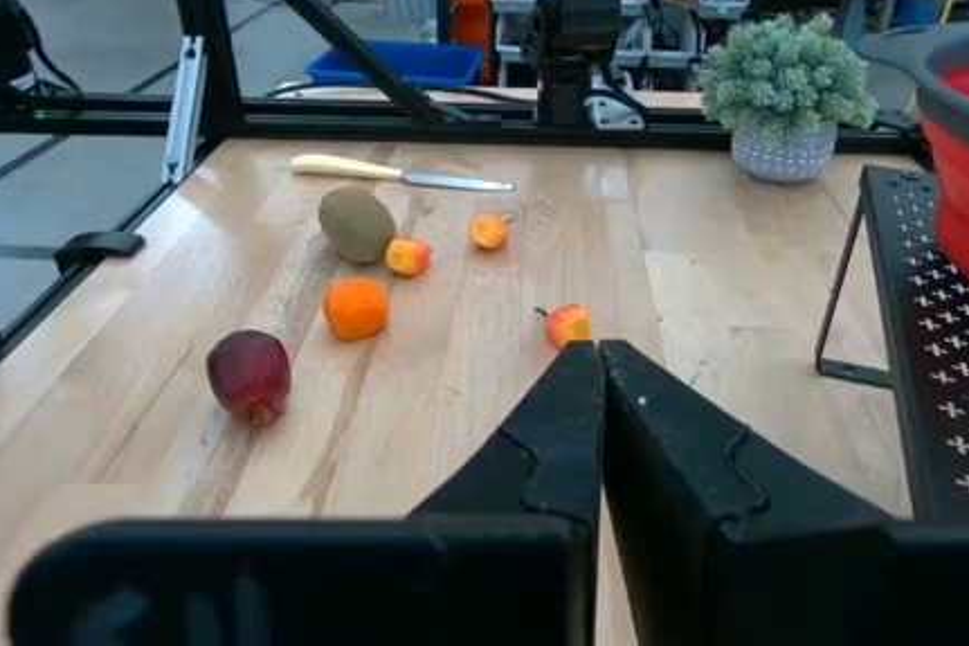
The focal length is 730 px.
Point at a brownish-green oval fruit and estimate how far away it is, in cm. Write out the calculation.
Location: (356, 221)
Edges: (326, 195), (383, 252)
Span in pixels = √((383 - 326)² + (252 - 195)²) = 81 px
Actual span ≈ 6.4 cm
Distance from the camera = focal length · actual span / span in pixels = 730 · 6.4 / 81 = 57.7 cm
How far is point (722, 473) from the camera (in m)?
0.07
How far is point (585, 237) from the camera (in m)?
0.60
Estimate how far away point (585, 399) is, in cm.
8.2
